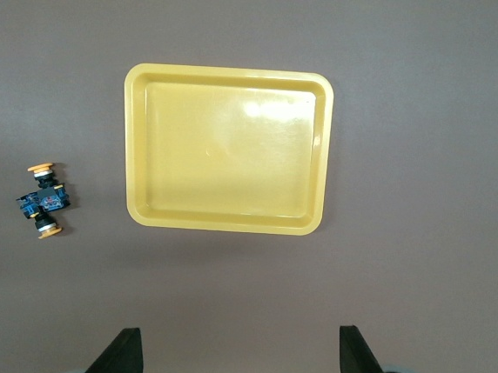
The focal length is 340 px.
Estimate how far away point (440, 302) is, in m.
0.62
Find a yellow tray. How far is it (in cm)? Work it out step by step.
Position in the image: (227, 222)
Endpoints: (125, 143), (328, 155)
Span in the image = √((328 - 125)² + (155 - 143)²) = 203 px
True span ≈ 33.1 cm
Depth = focal length × true span / span in the image = 340 × 33.1 / 203 = 55.4 cm
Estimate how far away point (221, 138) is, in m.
0.57
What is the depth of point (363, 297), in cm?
62.5
